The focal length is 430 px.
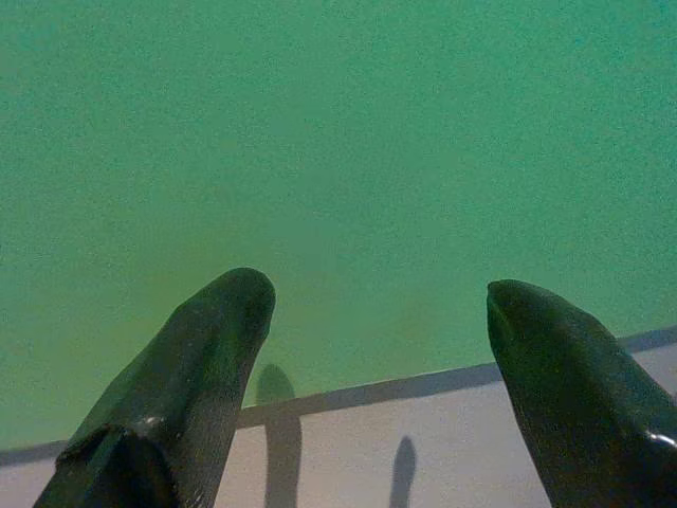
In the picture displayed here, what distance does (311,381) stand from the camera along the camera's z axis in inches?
6.05

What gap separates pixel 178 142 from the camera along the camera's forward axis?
0.118 metres

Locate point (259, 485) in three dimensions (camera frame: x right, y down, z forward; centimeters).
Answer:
(-3.7, 10.5, 19.4)

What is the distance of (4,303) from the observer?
125mm

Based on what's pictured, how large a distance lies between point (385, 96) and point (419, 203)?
34 mm

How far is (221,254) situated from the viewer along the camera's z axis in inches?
5.11

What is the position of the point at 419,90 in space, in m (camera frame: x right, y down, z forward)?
(0.022, -0.047, 0.125)

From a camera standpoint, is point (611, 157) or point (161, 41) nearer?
point (161, 41)

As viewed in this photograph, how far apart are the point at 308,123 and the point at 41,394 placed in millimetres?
121

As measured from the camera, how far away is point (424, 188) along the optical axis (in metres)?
0.136

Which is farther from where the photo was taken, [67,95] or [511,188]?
[511,188]

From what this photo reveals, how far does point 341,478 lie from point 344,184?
0.149 meters

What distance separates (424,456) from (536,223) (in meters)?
0.129

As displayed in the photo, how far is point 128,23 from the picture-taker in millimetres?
107

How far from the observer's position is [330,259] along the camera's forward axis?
0.137m

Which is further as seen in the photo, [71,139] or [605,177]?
[605,177]

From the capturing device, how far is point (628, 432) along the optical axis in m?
0.057

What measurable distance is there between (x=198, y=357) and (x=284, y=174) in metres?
0.072

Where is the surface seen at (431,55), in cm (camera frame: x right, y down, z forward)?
(2.5, -5.6, 12.2)

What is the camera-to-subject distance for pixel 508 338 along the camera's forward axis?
8.5cm
